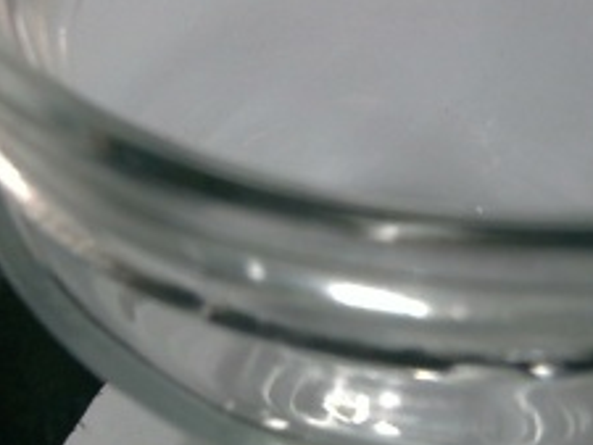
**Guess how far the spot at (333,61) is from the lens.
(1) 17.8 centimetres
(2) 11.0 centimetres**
1

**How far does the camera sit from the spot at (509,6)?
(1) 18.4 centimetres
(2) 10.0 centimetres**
1

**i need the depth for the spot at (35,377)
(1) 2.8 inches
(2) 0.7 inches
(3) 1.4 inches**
1

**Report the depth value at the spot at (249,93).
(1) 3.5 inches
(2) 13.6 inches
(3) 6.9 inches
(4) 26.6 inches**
3

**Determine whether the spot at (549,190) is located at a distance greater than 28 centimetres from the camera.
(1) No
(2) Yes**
1

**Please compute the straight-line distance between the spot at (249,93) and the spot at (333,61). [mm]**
28 millimetres.

